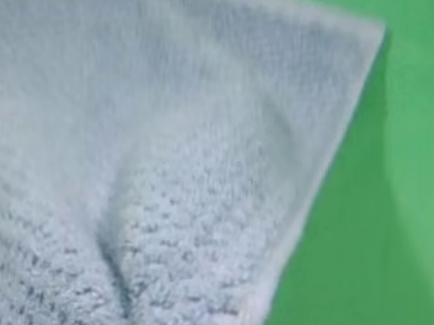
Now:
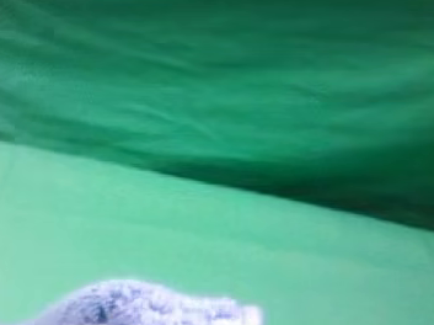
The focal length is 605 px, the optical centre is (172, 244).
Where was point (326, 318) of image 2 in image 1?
out of view
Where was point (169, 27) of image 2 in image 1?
out of view
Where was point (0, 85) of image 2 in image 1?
out of view
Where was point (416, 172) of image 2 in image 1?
out of view
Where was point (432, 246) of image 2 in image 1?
out of view
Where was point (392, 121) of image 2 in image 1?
out of view
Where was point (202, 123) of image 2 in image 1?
out of view
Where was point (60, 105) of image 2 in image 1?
out of view
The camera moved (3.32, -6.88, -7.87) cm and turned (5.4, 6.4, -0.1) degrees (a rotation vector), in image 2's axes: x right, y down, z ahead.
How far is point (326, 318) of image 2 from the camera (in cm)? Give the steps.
In image 1: out of view, so can't triangulate
Depth by eye: about 45.7 cm
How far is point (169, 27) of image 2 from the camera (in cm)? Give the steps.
In image 1: out of view, so can't triangulate
Depth by eye: about 42.5 cm
